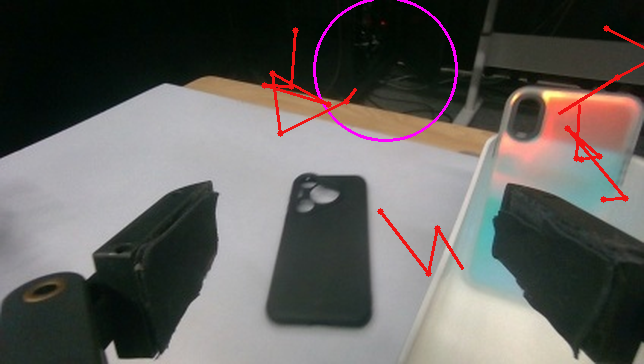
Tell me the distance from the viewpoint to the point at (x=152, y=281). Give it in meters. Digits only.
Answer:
0.064
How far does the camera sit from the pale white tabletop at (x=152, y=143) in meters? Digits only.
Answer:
0.454
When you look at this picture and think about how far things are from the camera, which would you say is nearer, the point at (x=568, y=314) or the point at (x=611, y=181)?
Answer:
point at (x=568, y=314)
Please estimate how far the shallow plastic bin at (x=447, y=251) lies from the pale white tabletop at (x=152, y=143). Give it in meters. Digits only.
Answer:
0.423
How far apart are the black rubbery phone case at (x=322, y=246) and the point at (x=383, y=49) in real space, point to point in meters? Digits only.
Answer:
1.850
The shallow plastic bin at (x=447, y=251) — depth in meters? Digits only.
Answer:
0.163
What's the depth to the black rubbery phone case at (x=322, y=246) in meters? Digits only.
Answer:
0.279
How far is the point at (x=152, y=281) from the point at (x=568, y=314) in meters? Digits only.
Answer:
0.087
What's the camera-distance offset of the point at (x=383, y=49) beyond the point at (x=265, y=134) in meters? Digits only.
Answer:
1.450
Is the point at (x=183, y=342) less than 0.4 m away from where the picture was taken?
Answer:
yep
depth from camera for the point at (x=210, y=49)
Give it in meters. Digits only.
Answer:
1.513
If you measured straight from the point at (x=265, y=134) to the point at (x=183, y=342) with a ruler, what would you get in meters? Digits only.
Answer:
0.281
